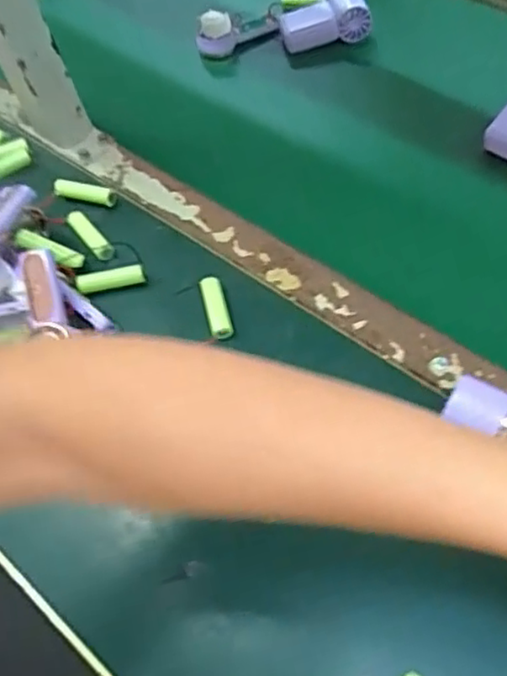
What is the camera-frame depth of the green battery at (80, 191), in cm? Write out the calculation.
Edge pixels: (53, 186), (116, 199)
True size across the view: about 5.7 cm
Size in the image = sqrt((116 - 53)^2 + (199 - 186)^2) = 64 px
Focal length: about 660 px
Depth = focal length * true size / size in the image = 660 * 5.7 / 64 = 58.8 cm
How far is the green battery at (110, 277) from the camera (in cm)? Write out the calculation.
Edge pixels: (76, 287), (145, 273)
True size across the view: about 5.7 cm
Size in the image = sqrt((145 - 76)^2 + (287 - 273)^2) = 70 px
Depth = focal length * true size / size in the image = 660 * 5.7 / 70 = 53.7 cm
